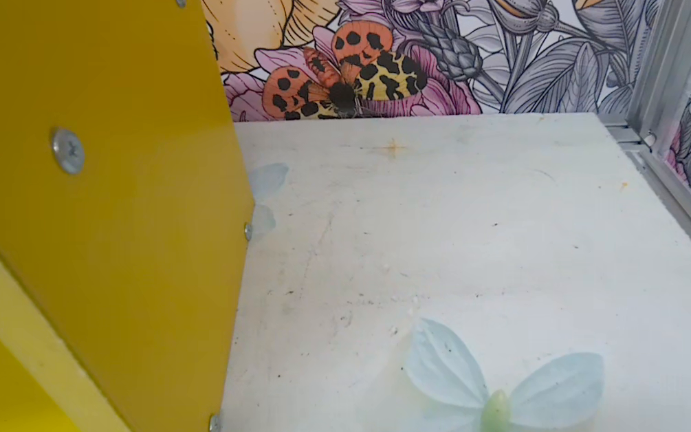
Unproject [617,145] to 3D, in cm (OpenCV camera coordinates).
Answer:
(23.8, -5.8, 36.5)

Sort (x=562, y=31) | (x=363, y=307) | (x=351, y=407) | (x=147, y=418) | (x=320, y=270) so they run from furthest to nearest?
(x=562, y=31), (x=320, y=270), (x=363, y=307), (x=351, y=407), (x=147, y=418)

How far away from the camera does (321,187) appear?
14.10 inches

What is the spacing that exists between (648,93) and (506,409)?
36.8cm

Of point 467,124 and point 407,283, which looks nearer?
point 407,283

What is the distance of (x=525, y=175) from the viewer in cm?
34.7

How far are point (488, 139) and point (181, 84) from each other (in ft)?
0.830

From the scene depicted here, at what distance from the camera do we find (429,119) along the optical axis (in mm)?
423

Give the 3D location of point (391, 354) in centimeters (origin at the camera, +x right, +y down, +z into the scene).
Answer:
(2.6, 6.9, 24.1)

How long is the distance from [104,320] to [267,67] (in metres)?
0.338

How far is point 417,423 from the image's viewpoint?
8.33 inches

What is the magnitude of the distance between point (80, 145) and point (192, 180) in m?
0.085

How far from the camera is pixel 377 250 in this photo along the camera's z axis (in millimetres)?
302

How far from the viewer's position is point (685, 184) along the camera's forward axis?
0.394m

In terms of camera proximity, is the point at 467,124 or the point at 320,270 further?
the point at 467,124

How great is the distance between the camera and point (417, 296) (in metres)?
0.270

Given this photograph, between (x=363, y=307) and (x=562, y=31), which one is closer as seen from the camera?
(x=363, y=307)

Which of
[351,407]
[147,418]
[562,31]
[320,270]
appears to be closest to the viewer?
[147,418]

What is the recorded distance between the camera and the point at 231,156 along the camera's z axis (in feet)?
0.989

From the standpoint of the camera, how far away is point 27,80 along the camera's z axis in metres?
0.127

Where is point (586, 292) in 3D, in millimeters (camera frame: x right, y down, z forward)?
(146, 44, 255)

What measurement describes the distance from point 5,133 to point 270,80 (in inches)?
13.74

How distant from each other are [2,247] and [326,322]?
0.168m
